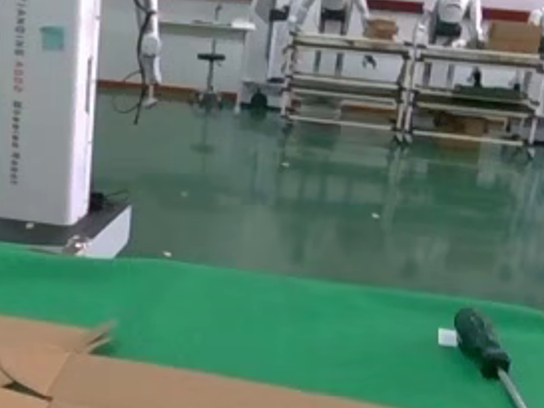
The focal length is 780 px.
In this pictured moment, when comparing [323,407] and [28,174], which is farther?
[28,174]

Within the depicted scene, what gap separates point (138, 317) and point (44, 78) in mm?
1943

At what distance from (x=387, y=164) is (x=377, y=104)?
1.178 metres

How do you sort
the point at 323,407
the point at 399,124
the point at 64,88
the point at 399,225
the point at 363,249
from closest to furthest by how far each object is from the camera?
the point at 323,407 → the point at 64,88 → the point at 363,249 → the point at 399,225 → the point at 399,124

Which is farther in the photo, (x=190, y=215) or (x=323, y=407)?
(x=190, y=215)

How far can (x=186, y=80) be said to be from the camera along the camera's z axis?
6850 mm

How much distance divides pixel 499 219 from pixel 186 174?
1.749 meters

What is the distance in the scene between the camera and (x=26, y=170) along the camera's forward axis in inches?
99.24

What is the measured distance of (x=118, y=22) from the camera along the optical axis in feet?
20.119

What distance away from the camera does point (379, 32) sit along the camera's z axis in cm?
647.5

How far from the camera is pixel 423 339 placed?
69.8cm

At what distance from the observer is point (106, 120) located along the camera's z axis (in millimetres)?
5750

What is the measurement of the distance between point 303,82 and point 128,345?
19.481ft

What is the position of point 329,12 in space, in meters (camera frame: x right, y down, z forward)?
(0.448, -1.535, 6.466)

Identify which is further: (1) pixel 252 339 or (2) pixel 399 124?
(2) pixel 399 124

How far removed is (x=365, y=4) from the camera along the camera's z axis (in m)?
6.588

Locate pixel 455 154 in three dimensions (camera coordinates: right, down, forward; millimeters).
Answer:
(1309, -354, 5874)

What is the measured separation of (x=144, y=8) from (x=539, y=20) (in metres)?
4.181

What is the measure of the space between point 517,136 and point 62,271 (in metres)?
5.974

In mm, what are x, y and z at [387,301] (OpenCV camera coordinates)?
(111, 96, 775)

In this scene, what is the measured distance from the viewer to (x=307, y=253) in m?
3.496

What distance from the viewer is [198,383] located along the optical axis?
445 mm

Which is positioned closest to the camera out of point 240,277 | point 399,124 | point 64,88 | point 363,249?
point 240,277
